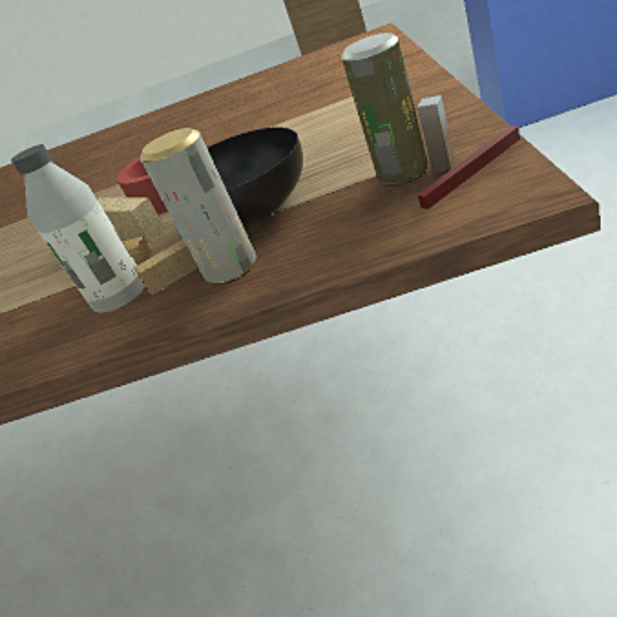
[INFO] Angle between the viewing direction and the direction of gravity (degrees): 55°
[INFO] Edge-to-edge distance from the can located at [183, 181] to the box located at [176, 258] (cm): 1cm
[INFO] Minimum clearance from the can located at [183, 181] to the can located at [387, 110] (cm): 15cm
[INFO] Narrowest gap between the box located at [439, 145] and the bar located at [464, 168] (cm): 2cm
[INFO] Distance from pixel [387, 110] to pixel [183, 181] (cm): 20cm
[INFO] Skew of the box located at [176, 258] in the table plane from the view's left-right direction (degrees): 32°
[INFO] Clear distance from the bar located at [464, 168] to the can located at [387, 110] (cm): 4cm
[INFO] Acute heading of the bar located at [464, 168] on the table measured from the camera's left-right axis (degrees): 38°
